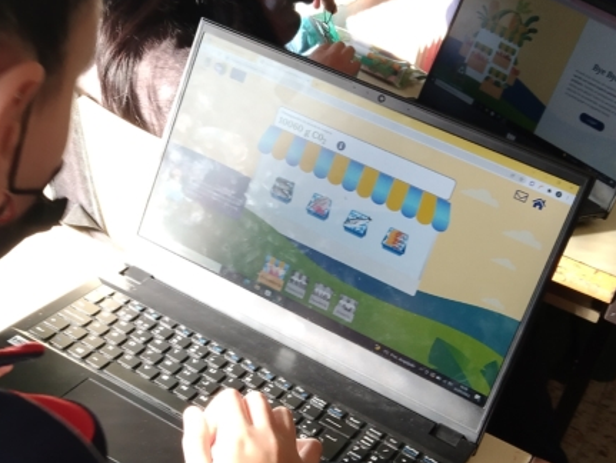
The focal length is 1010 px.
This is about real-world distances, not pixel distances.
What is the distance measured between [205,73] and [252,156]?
108 millimetres

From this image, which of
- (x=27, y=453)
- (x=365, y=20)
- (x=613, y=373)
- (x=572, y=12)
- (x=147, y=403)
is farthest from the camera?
(x=365, y=20)

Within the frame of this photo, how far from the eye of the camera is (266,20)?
58.0 inches

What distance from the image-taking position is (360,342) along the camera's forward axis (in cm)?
108

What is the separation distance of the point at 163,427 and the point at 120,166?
395 mm

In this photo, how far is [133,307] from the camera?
1.10 m

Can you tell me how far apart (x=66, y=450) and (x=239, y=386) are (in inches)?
21.1

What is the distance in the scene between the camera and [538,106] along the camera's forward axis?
175 centimetres

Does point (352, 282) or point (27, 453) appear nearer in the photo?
point (27, 453)

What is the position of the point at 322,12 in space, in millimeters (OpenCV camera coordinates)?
(28, -456, 2106)

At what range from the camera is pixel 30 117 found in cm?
56

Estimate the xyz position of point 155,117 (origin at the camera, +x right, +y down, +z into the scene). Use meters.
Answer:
(-0.21, -0.15, 1.35)

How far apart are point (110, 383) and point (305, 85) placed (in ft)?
1.21

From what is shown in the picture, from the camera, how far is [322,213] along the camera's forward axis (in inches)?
42.5

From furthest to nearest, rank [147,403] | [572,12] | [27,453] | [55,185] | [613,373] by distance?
[613,373]
[572,12]
[55,185]
[147,403]
[27,453]

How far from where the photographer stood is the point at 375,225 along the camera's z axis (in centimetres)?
106

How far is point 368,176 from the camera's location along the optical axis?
41.6 inches

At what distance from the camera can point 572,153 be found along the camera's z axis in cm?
174

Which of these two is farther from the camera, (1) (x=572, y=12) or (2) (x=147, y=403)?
(1) (x=572, y=12)

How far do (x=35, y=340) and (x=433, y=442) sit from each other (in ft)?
1.37

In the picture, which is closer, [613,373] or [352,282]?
[352,282]

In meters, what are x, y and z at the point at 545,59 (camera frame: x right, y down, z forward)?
(0.40, -0.29, 1.72)

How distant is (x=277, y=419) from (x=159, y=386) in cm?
17
